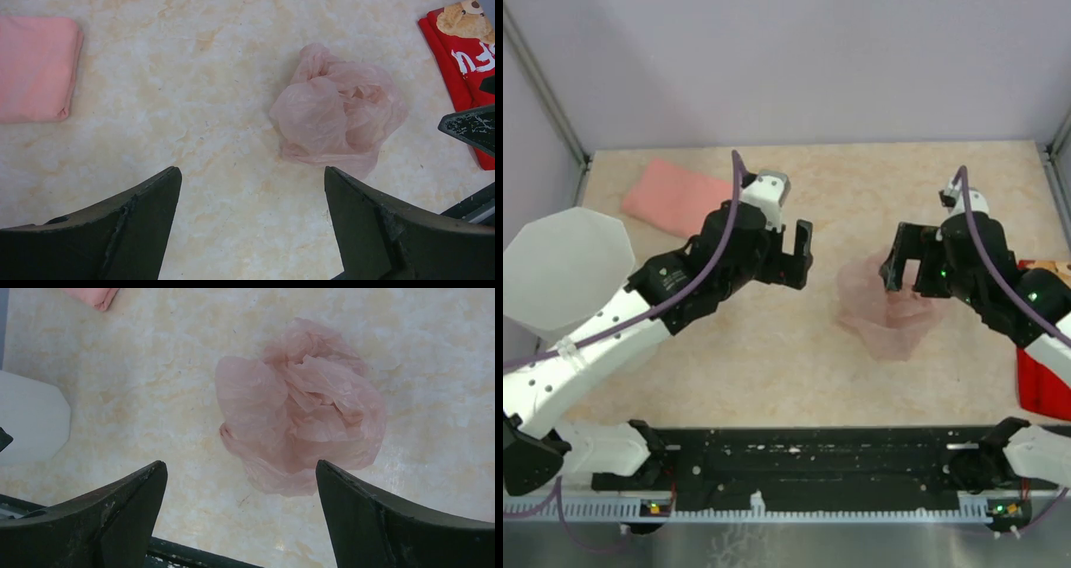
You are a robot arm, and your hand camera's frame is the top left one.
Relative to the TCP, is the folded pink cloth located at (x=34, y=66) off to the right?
nope
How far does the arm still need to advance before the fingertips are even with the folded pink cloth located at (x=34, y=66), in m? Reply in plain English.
The axial distance from the jaws to the folded pink cloth located at (x=34, y=66) is 0.242 m.
